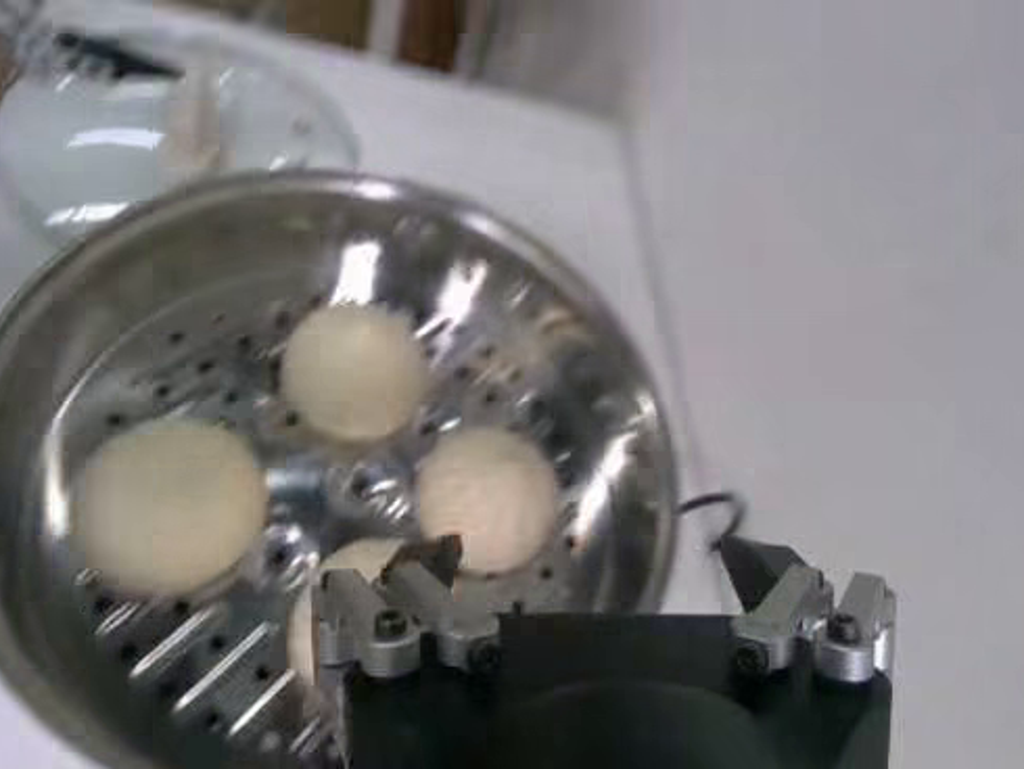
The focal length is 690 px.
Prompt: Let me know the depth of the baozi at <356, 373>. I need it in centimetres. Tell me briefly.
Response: The baozi at <356, 373> appears at a camera distance of 34.1cm.

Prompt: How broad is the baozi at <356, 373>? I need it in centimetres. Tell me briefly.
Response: A grasp on the baozi at <356, 373> requires a jaw opening of about 7.6cm.

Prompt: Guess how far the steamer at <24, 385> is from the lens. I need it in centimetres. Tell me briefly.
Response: From where the picture was taken, the steamer at <24, 385> is about 28.3cm away.

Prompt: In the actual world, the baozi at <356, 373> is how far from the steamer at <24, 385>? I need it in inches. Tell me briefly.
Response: Going straight from the baozi at <356, 373> to the steamer at <24, 385> covers 5.3in.

